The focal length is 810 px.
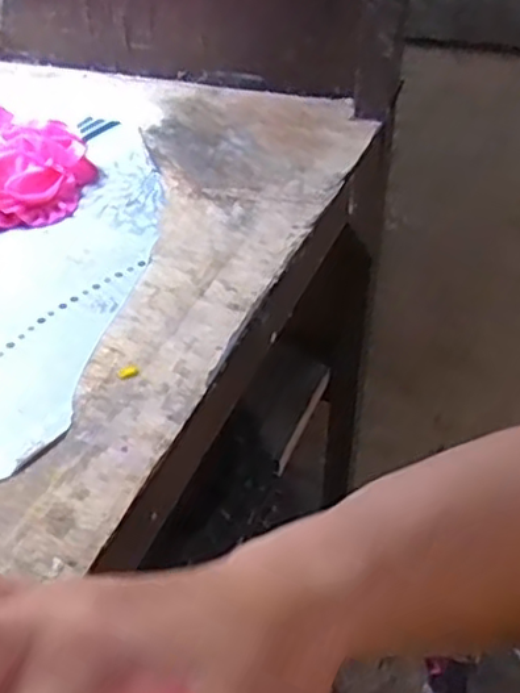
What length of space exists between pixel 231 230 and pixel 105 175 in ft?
0.446

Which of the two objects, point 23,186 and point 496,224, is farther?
point 496,224

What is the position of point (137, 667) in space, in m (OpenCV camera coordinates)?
(-0.028, 0.074, 0.187)

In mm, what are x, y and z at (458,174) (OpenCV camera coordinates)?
(194, -171, 821)

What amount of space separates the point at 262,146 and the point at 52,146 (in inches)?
6.86

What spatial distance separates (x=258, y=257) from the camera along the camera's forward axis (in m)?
0.541

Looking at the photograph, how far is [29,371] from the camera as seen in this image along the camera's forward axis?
1.482ft

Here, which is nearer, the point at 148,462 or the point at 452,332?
the point at 148,462

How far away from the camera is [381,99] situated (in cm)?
71.9

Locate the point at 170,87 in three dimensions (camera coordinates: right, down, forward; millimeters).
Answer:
(-86, -249, 768)

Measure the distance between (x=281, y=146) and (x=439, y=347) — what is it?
36.0cm

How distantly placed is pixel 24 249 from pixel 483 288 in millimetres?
513

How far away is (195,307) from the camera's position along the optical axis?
1.625 ft

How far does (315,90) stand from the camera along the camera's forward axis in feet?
2.464

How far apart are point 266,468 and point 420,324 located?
0.286 m

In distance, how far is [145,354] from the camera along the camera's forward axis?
1.510 feet

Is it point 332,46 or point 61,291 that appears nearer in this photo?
point 61,291

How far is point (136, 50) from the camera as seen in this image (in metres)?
0.802

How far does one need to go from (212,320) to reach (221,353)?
29mm

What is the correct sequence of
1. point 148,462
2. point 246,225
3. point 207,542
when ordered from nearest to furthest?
point 148,462 < point 246,225 < point 207,542

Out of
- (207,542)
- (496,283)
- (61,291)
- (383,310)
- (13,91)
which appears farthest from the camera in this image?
(383,310)

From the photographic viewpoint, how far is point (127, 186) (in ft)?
2.039

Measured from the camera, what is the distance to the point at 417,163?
0.831 metres
